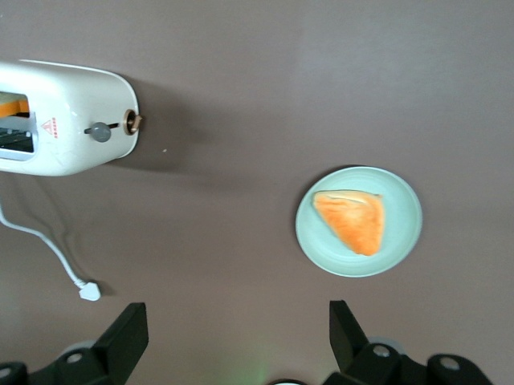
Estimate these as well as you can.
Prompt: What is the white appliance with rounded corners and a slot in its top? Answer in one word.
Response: Toaster

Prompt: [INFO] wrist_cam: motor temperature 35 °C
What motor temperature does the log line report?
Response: The log line reports a motor temperature of 35 °C.

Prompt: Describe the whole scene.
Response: A white toaster sits at the left on a plain grey-brown surface, with a white cord and plug lying below it. To the right is a pale green plate holding a golden-orange piece of bread or pastry. Two black gripper fingers reach in from the bottom edge.

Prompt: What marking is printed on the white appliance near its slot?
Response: It has a small red triangle symbol with red markings below it.

Prompt: Out of the green plate near (401,233) and the spot near (99,132), which is closer to the end effector?
Response: the spot near (99,132)

